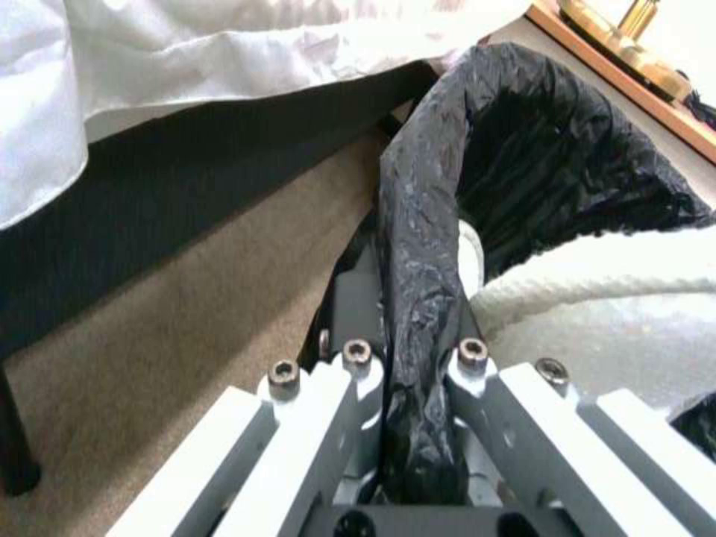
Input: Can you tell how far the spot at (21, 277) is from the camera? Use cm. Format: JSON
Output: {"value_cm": 22.5}
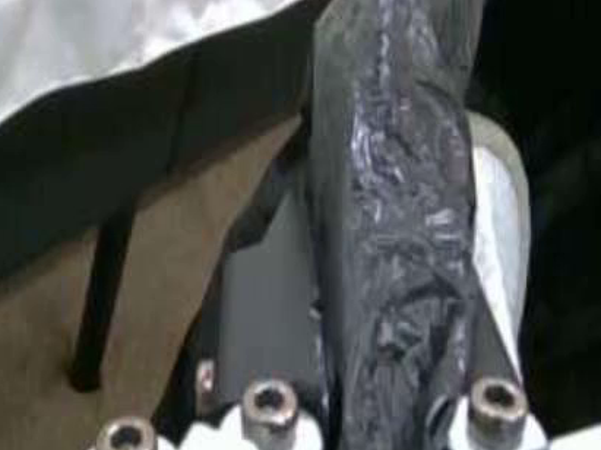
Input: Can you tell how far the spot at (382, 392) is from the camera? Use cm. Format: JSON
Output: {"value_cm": 9.4}
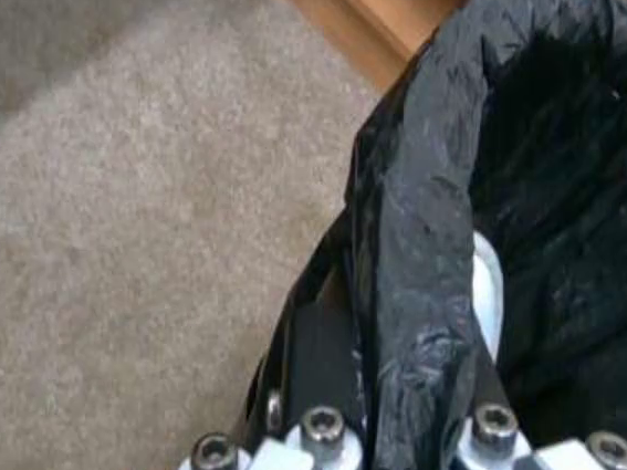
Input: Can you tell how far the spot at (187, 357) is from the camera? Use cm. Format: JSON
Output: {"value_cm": 43.5}
